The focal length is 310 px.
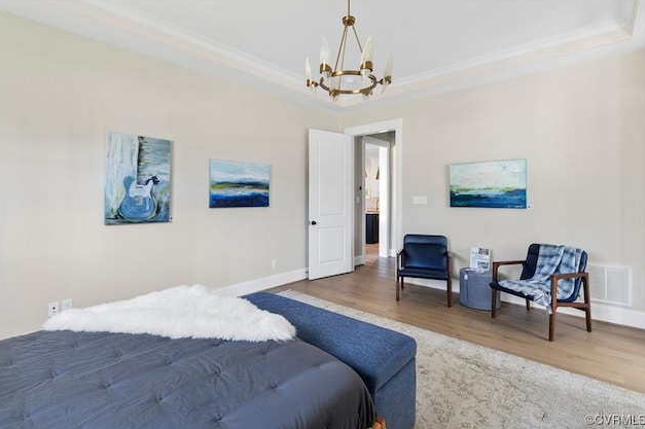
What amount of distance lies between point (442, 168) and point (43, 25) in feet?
14.9

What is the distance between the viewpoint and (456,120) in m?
4.27

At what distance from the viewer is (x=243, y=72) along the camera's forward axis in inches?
147

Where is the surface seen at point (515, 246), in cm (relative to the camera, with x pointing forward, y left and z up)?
(383, -235, -39)

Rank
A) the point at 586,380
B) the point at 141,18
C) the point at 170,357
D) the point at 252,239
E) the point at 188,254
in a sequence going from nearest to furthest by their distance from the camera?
the point at 170,357, the point at 586,380, the point at 141,18, the point at 188,254, the point at 252,239

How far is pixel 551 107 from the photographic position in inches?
141

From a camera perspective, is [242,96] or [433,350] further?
[242,96]

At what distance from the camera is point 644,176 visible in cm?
307

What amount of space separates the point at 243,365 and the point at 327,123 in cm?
463

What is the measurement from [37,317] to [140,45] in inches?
104

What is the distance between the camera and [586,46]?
10.2ft

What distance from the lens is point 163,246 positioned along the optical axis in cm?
341

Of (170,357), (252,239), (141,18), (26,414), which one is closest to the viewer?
(26,414)

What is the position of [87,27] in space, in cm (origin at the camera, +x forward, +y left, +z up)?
(271, 205, 164)

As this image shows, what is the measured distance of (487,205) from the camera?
3.99 m

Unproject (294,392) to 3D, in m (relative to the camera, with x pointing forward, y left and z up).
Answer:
(1.14, 0.10, -0.65)

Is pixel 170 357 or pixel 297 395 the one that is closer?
pixel 297 395

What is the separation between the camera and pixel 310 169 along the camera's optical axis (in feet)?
16.0

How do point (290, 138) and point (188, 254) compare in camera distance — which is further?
point (290, 138)

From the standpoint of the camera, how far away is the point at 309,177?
4.92 m

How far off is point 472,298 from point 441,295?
0.55 m

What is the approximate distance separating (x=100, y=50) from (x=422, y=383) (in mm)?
3978

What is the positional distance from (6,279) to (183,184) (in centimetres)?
167
